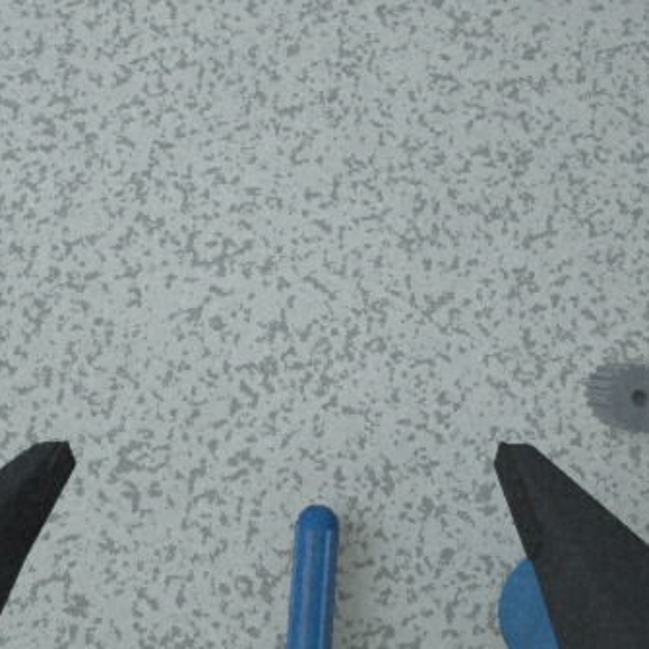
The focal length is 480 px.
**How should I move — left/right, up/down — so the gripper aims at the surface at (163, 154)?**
Roughly 60 mm to the left and 34 mm up.

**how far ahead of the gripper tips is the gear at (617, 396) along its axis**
Roughly 65 mm ahead of the tips.

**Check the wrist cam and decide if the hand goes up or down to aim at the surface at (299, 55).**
Camera frame says up.

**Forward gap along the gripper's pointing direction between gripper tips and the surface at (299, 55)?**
The surface at (299, 55): 160 mm.

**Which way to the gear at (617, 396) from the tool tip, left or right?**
The gear at (617, 396)? right.

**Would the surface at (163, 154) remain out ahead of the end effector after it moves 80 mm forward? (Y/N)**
Y

